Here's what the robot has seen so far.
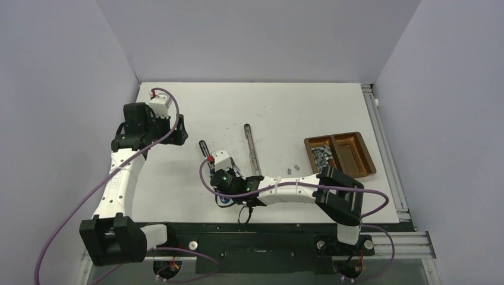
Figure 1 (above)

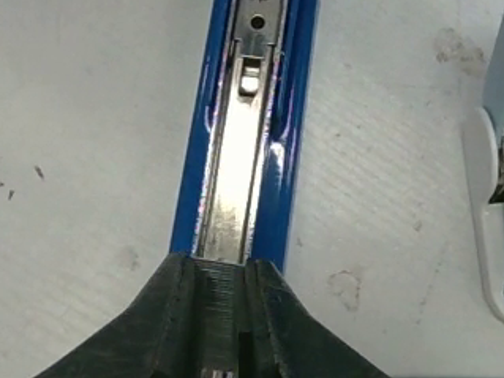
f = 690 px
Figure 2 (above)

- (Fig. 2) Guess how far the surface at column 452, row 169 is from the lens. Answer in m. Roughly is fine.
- 0.21 m.
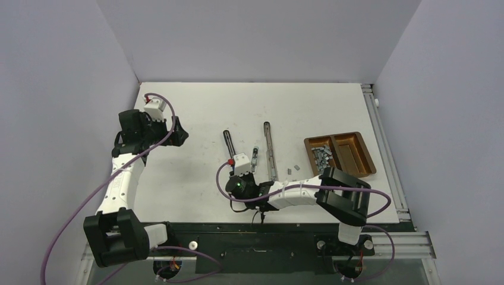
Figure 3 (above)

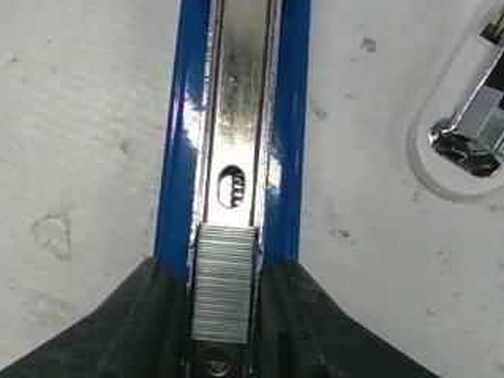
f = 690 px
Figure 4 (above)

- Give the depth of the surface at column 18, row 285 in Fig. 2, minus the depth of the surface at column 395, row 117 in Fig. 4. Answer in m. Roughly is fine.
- 0.03 m.
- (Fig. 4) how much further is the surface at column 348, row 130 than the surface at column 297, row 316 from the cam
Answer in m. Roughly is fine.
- 0.07 m.
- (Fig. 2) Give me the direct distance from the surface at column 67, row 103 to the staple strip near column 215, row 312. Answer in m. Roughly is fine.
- 0.10 m.
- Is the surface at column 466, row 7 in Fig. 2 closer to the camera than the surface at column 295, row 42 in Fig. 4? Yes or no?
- No.
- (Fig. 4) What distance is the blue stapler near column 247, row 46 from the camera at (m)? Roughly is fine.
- 0.15 m.
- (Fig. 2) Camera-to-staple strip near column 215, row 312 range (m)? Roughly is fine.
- 0.15 m.
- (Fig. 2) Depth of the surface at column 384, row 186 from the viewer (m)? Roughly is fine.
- 0.21 m.
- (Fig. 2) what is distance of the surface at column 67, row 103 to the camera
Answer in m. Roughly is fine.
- 0.22 m.
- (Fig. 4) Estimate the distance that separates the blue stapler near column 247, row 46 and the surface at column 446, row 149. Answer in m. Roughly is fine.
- 0.06 m.
